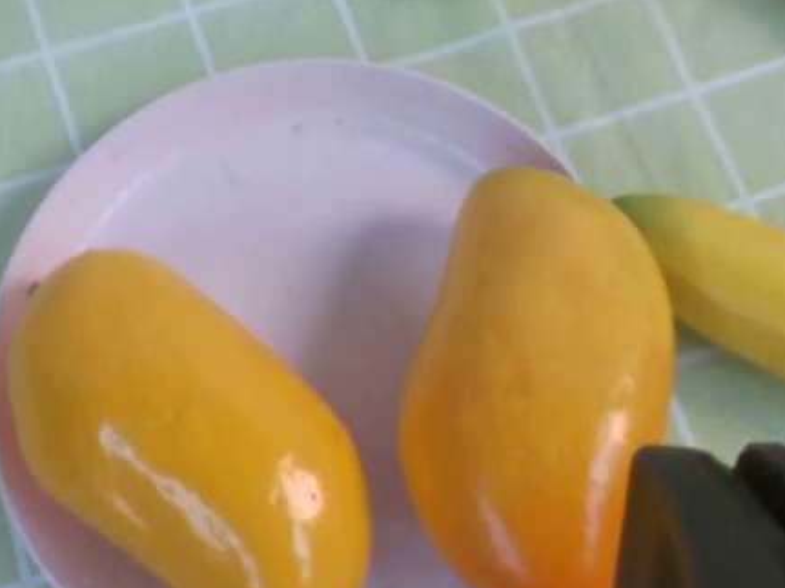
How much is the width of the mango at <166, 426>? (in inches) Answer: 2.4 inches
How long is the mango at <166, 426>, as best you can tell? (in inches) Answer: 4.3 inches
